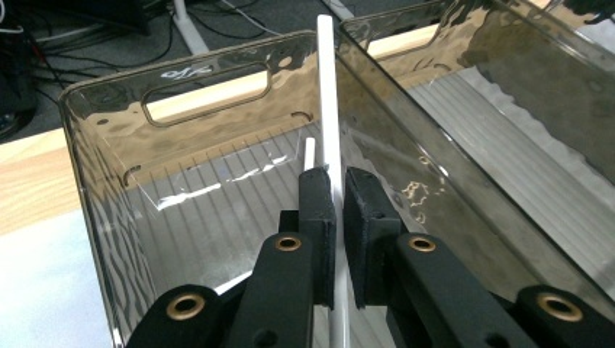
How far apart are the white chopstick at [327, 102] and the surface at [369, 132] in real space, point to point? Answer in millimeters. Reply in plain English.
roughly 89 mm

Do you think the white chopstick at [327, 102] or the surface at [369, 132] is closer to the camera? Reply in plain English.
The closer one is the white chopstick at [327, 102].

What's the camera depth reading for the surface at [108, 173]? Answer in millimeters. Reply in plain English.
That's 182 mm.

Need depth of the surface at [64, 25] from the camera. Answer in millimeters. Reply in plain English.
Maybe 1352 mm.

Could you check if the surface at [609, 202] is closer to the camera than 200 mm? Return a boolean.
False

